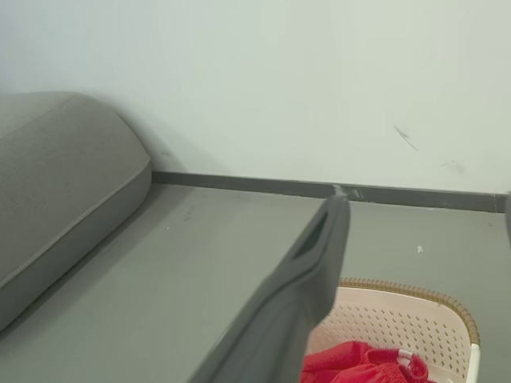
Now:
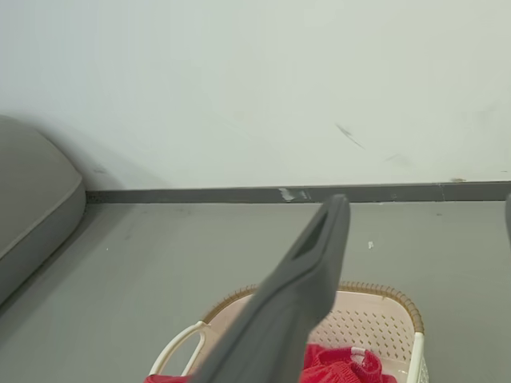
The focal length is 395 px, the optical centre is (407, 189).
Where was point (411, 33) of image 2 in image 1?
[484, 44]
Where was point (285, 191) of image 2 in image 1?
[338, 188]
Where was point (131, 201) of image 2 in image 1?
[193, 185]
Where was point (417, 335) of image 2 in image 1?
[474, 346]
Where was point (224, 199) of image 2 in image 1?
[278, 191]
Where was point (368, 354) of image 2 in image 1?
[414, 358]
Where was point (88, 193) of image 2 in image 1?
[154, 173]
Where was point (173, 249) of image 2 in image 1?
[228, 235]
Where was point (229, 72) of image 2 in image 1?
[300, 70]
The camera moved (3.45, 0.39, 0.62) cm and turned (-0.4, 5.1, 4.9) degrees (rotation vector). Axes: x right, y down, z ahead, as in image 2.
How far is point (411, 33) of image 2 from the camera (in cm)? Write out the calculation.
Same point in image 1: (484, 44)
Lens distortion: small
Corrected for the turn = (484, 44) rotated by (0.4, -5.1, -4.9) degrees = (436, 38)
Parallax in x = 436 - 411 = 25 px
Pixels from centre = 436 - 407 = 29 px
Depth = (focal length · move right - pixels from centre · move ahead) / parallax = (395 · 3.45 - 29 · 0.62) / 25 = (1362.75 - 17.98) / 25 = 1344.77 / 25 = 53.8 cm
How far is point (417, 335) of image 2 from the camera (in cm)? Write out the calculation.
Same point in image 1: (474, 346)
Lens distortion: small
Corrected for the turn = (474, 346) rotated by (0.4, -5.1, -4.9) degrees = (451, 336)
Parallax in x = 451 - 417 = 34 px
Pixels from centre = 451 - 407 = 44 px
Depth = (focal length · move right - pixels from centre · move ahead) / parallax = (395 · 3.45 - 44 · 0.62) / 34 = (1362.75 - 27.28) / 34 = 1335.47 / 34 = 39.3 cm
